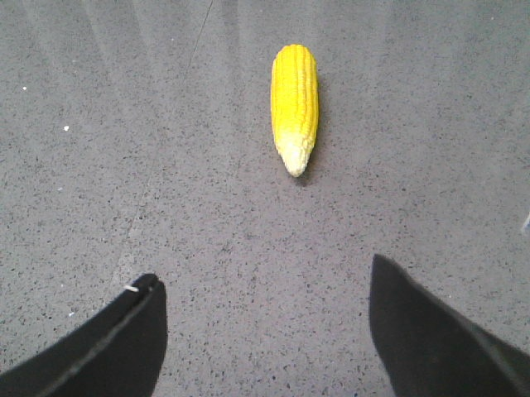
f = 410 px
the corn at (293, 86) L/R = Right.
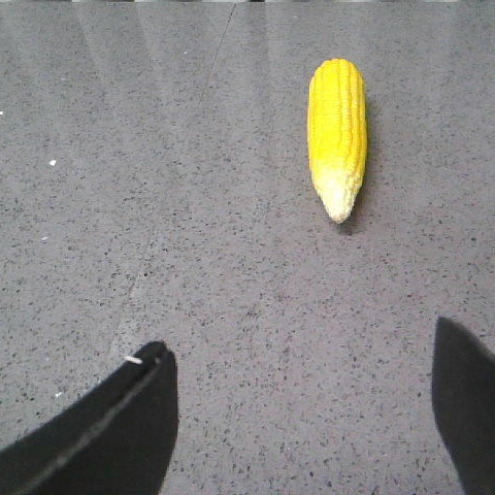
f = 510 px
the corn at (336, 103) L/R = Right.
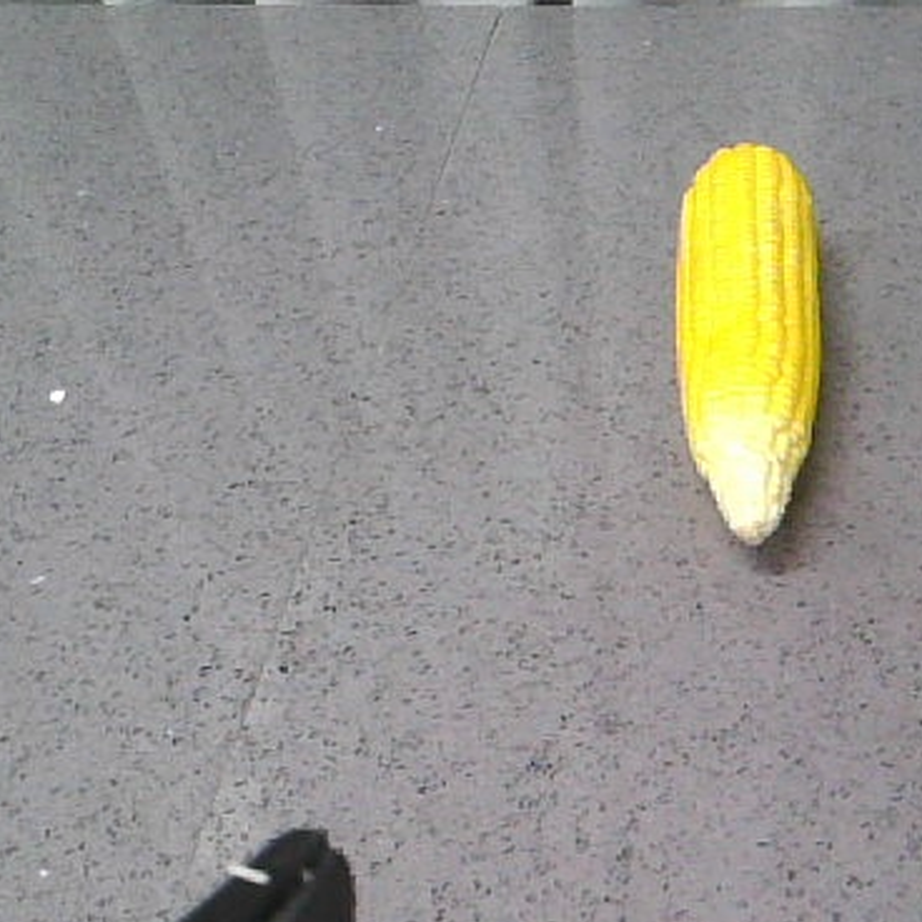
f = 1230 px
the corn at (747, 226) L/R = Right.
